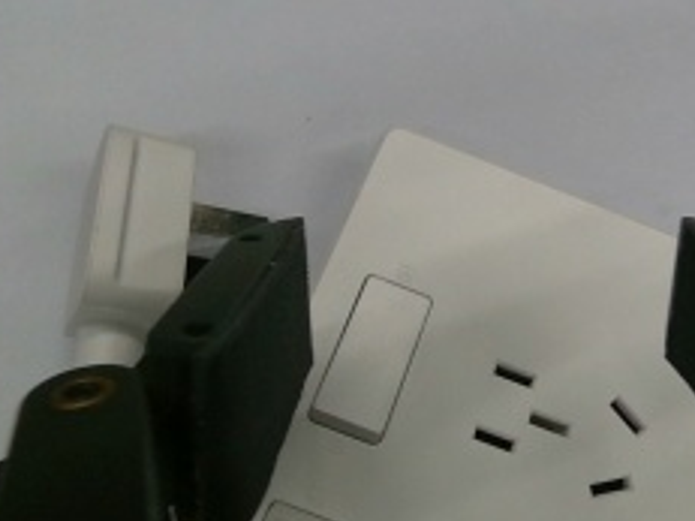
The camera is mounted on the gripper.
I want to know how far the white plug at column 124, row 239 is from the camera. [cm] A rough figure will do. Roughly 12 cm
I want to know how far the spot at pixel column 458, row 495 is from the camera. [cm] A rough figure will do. Roughly 11 cm
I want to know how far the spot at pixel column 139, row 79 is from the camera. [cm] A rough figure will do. Roughly 17 cm
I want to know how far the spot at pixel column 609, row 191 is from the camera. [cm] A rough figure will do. Roughly 16 cm
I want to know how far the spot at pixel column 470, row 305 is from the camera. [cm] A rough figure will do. Roughly 13 cm
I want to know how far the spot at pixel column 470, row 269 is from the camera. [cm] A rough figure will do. Roughly 13 cm
